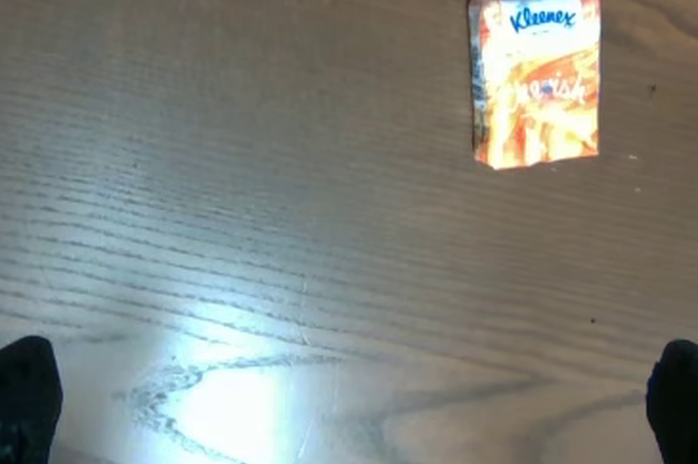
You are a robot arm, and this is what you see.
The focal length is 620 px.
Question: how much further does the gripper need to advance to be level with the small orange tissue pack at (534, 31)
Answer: I'd say 0.187 m.

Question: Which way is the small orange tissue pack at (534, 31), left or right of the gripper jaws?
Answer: Right for the small orange tissue pack at (534, 31).

